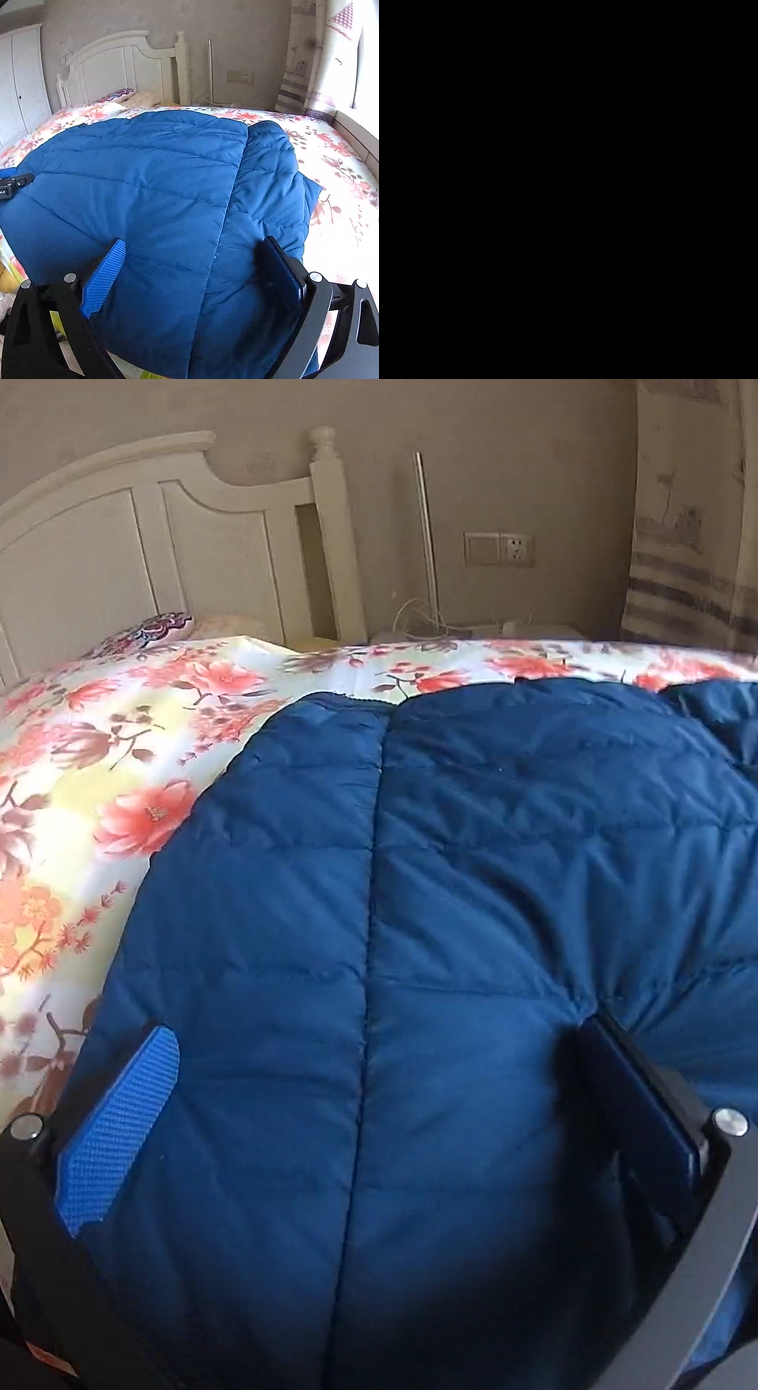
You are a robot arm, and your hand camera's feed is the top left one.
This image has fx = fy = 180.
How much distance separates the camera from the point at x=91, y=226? 0.12m
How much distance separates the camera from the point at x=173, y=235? 0.11m
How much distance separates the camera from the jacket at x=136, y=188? 0.14m
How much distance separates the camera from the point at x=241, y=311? 0.08m
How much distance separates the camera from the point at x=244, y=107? 1.03m
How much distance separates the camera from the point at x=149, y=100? 1.12m
